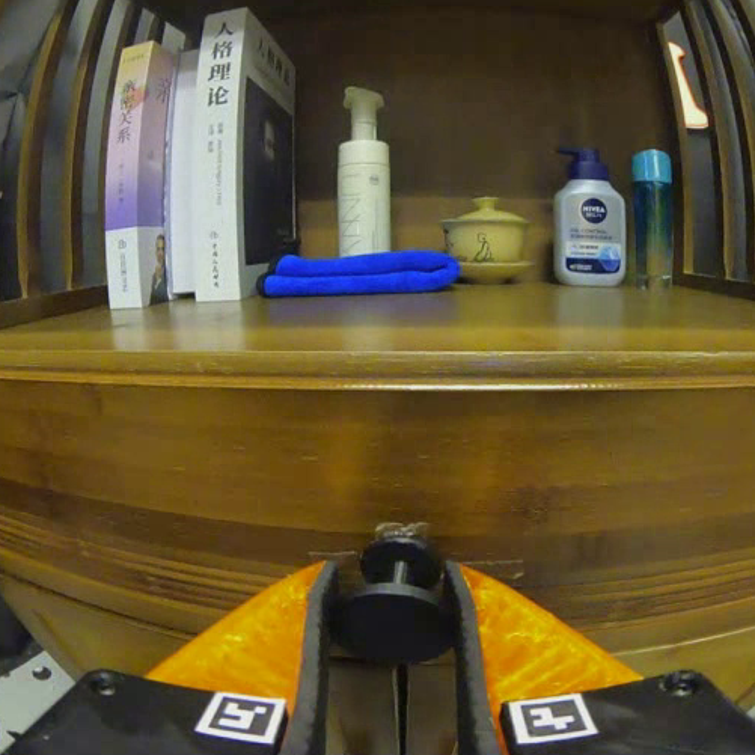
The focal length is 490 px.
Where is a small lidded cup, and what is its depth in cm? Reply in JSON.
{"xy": [489, 240], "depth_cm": 38.7}
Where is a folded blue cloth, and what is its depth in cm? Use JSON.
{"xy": [360, 273], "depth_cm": 33.4}
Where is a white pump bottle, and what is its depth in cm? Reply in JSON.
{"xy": [363, 183], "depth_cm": 37.0}
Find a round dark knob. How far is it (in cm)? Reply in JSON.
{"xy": [395, 606], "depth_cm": 11.5}
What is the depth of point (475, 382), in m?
0.14
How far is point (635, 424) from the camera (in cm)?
13.8
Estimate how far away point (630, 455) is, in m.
0.14
